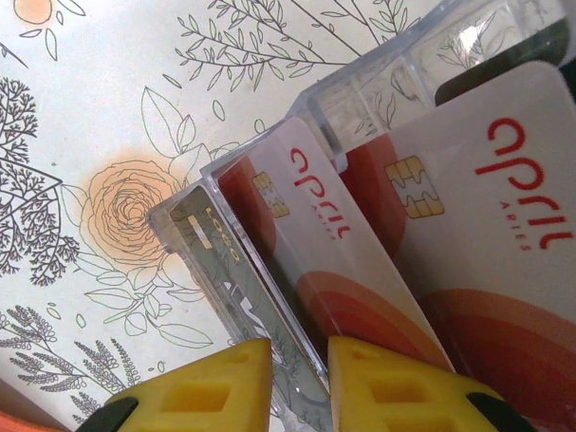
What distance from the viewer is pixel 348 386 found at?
2.63 inches

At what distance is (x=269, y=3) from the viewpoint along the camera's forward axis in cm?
12.6

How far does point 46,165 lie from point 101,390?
8.7 cm

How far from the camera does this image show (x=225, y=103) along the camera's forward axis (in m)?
0.13

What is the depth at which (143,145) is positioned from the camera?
0.13 meters

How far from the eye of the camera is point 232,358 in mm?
79

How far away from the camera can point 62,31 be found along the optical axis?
12.8cm

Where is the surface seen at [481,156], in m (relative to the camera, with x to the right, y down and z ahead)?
(0.030, -0.009, 0.055)

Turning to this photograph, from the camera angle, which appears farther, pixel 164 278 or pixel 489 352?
pixel 164 278

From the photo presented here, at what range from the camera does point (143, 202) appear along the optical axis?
0.442 ft

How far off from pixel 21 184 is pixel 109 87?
0.05 metres

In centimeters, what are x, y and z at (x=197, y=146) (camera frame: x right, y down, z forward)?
(-3.2, -2.5, 13.2)

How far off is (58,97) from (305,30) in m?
0.09

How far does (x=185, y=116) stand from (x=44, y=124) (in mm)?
50

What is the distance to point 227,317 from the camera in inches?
5.49

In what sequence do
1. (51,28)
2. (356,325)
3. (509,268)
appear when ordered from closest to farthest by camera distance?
(509,268), (356,325), (51,28)

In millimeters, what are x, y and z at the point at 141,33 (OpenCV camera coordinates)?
(-51, -63, 128)

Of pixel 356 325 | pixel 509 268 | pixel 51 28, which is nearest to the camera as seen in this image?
pixel 509 268

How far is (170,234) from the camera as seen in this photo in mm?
136

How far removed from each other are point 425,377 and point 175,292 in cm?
9.8

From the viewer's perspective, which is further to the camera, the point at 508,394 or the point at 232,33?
the point at 232,33
